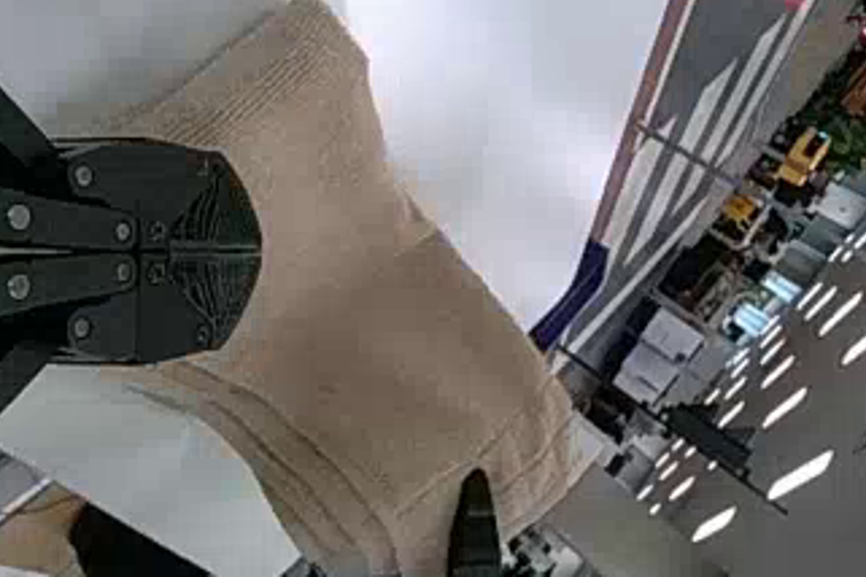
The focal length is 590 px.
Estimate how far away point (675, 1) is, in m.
2.814
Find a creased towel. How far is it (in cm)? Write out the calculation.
Position in the image: (373, 389)
Endpoints: (174, 401), (445, 241)
Apparent size = √((445 - 174)² + (401 - 241)²) = 315 px
Real size ≈ 18.0 cm
Depth = focal length × real size / apparent size = 590 × 18.0 / 315 = 33.7 cm
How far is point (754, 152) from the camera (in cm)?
772.5
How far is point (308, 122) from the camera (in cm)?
25.8
